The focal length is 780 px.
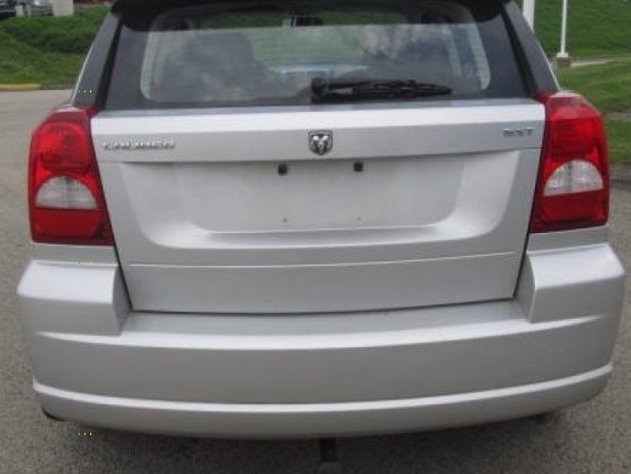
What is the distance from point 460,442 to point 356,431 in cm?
84

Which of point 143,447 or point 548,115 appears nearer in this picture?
point 548,115

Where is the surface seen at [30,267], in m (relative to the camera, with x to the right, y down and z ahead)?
(-0.92, 0.10, 2.53)

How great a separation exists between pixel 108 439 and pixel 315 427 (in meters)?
1.15

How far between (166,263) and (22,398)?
1.48 m

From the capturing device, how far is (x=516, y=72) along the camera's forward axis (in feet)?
8.49

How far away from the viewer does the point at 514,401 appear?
7.94 feet

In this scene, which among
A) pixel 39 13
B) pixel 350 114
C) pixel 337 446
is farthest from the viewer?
pixel 39 13

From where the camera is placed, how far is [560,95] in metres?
2.52

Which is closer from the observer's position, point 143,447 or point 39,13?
point 143,447

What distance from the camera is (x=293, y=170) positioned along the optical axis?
2.35 m

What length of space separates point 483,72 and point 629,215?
3.92 m

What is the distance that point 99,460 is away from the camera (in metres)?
2.98

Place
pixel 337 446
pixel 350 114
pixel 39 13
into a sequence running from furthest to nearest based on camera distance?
pixel 39 13 → pixel 337 446 → pixel 350 114

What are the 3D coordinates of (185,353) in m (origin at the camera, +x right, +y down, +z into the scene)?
(-0.38, 0.34, 2.32)

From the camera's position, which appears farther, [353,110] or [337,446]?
[337,446]

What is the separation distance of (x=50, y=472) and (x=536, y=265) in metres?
1.89

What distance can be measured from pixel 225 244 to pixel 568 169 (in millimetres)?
1113

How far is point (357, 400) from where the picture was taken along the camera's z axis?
2.34m

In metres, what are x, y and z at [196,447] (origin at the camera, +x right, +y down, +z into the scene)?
(-0.46, 0.81, 3.07)

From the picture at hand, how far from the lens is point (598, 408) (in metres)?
3.27

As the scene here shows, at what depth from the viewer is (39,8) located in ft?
107

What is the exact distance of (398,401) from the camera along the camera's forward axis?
236 cm
